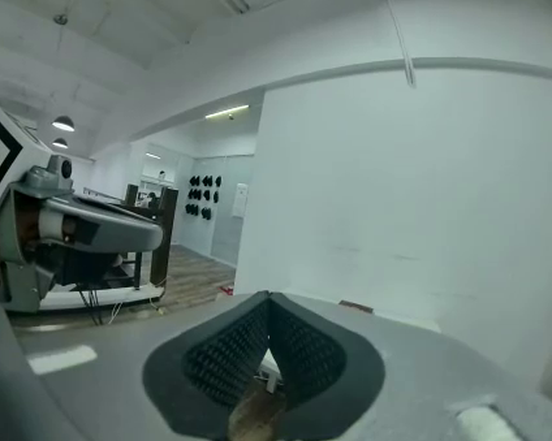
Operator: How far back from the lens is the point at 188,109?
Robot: about 1.74 metres
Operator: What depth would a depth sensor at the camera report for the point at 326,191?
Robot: about 1.04 metres
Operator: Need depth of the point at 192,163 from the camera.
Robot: about 4.70 metres
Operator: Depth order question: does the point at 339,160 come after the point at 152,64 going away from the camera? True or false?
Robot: false
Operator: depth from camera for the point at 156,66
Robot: about 2.48 metres
